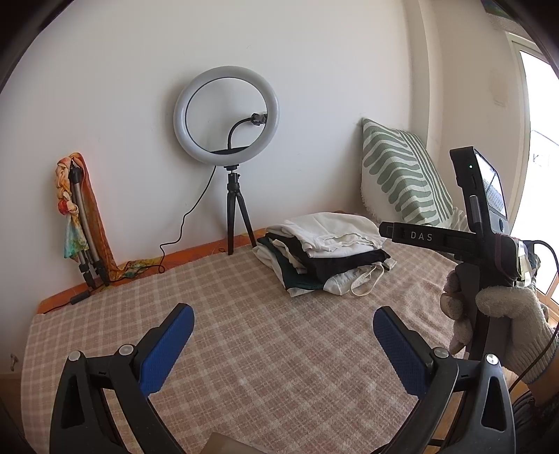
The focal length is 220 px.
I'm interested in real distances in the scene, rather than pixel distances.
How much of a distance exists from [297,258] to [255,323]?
140 millimetres

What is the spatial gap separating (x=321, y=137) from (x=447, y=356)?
743 mm

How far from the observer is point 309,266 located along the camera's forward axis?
388 millimetres

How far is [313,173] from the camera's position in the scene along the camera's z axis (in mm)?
723

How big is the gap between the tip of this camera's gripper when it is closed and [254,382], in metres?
0.210

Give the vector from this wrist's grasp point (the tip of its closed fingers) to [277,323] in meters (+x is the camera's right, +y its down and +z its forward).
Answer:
(-0.007, 0.109, 0.224)

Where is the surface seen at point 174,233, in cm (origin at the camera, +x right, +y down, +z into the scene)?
(-29.4, -2.1, 54.1)

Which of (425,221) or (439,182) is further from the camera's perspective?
(439,182)

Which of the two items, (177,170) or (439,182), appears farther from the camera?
(439,182)

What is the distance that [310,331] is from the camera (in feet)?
1.111

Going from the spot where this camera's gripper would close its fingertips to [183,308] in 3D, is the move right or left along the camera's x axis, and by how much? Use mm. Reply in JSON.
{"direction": "left", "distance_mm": 49}

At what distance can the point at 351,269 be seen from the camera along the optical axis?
0.451 meters

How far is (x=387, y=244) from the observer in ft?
1.991

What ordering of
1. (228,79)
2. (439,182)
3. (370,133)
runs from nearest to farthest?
(228,79)
(370,133)
(439,182)

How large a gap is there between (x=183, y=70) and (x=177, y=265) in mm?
501

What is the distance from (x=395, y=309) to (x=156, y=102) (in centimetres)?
69.6

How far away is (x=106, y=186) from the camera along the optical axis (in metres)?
0.375

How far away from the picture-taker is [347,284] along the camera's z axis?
425 mm

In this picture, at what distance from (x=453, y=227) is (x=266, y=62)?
1.062 meters

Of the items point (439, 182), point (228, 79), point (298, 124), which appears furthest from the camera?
point (439, 182)

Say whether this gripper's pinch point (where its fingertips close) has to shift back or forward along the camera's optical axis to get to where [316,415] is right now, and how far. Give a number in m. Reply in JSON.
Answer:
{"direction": "forward", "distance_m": 0.077}

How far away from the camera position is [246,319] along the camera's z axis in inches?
14.26

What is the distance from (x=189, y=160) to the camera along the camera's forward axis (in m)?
0.479

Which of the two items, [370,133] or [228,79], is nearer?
[228,79]

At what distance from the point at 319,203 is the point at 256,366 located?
2.119ft

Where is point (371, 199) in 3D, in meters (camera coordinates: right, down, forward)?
(0.369, -0.167, 0.812)

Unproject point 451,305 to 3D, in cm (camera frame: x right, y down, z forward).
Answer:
(16.6, 6.3, 15.4)
